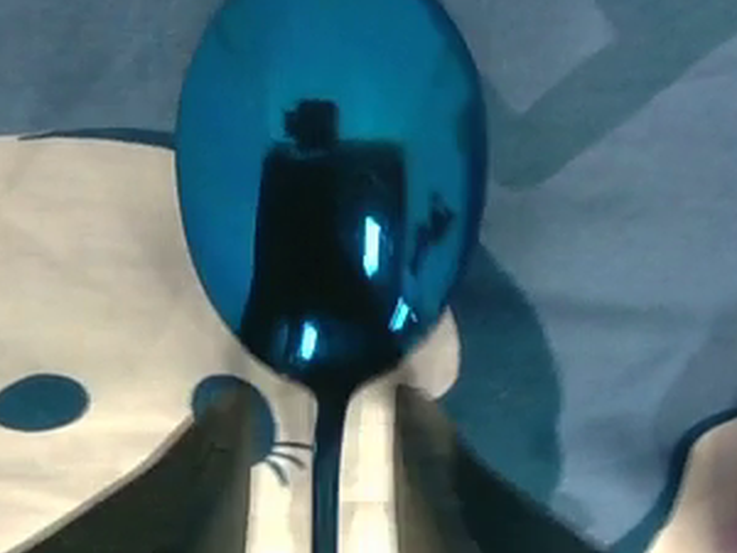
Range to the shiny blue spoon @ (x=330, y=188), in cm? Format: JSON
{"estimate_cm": 11.5}
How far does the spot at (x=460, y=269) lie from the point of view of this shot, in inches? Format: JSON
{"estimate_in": 5.0}
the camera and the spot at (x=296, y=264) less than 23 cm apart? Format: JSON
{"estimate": true}
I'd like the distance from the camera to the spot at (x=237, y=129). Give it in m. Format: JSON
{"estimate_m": 0.115}
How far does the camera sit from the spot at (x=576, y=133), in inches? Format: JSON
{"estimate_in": 5.2}
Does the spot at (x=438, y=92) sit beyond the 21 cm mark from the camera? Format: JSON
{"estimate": false}
